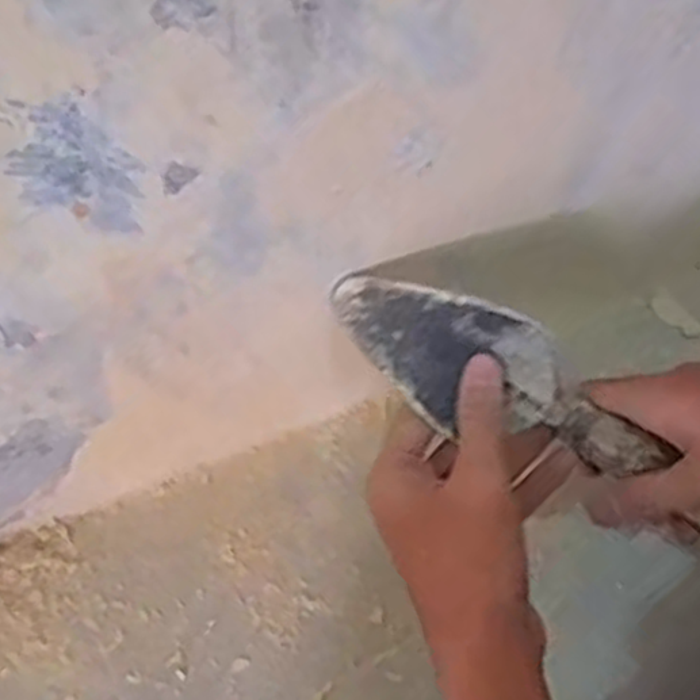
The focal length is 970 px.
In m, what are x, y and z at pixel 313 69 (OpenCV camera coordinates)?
(-0.013, -0.101, 0.348)

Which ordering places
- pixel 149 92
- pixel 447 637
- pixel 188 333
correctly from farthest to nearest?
pixel 188 333
pixel 447 637
pixel 149 92

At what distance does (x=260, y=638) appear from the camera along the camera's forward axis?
498mm

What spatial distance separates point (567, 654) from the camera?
0.514 meters

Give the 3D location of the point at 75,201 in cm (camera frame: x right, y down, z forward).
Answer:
(-9.8, -5.3, 34.6)

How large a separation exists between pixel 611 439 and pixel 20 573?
0.307 meters

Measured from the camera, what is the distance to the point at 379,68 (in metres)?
0.361

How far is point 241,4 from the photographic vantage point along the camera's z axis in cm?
31.0

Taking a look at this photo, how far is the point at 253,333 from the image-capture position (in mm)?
475

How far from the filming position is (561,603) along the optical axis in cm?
52.1

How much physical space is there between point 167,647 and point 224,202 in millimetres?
238

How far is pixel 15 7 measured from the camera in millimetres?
277

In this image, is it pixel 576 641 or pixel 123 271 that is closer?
pixel 123 271

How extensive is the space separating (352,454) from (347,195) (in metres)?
0.185

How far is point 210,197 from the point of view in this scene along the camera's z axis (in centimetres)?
37.8

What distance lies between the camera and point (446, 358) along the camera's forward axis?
452 mm

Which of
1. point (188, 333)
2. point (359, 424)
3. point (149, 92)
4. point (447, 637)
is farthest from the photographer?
point (359, 424)

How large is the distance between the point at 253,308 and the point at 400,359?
0.238ft

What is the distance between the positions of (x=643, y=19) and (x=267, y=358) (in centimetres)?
24.0

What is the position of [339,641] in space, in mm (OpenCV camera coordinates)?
(-5, 148, 499)

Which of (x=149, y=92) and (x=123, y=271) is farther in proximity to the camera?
(x=123, y=271)

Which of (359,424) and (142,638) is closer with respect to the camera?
(142,638)

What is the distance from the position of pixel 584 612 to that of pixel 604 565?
0.027 metres
